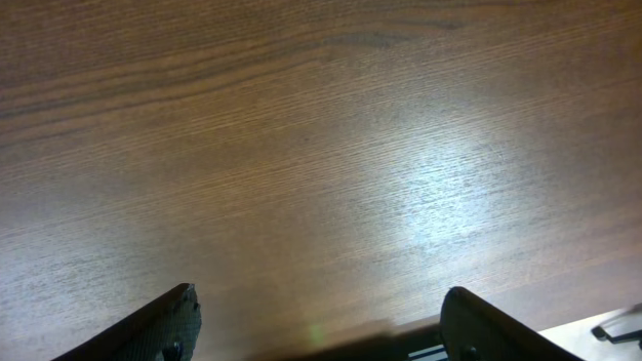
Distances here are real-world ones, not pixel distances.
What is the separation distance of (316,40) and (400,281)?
247mm

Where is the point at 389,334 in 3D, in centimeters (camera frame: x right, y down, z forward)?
(7.8, 17.6, 37.9)

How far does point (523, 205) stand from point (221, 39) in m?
0.309

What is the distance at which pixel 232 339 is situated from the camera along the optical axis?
349mm

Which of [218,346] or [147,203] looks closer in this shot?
[147,203]

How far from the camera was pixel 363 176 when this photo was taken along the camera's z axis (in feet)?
0.942

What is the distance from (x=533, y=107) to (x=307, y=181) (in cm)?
20.2

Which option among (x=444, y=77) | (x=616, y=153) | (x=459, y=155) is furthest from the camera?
(x=616, y=153)

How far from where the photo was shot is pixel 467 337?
8.0cm

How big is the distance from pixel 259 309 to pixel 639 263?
1.428 feet

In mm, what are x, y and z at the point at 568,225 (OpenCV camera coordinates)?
(258, 46, 344)

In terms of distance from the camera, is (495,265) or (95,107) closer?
(95,107)

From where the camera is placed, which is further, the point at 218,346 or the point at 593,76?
the point at 218,346

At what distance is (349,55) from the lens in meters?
0.243

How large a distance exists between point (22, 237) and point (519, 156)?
0.430m

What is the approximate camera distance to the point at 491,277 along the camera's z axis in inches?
14.23

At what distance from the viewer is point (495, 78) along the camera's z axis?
26.5 centimetres

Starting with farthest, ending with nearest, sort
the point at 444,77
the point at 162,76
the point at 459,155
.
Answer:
1. the point at 459,155
2. the point at 444,77
3. the point at 162,76

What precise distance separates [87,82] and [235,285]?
0.208 meters

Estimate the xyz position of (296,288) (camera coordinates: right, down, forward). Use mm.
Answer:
(-24, 108, 331)

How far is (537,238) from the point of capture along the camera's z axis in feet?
1.134

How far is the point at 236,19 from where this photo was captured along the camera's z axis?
0.732ft

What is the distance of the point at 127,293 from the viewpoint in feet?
1.006
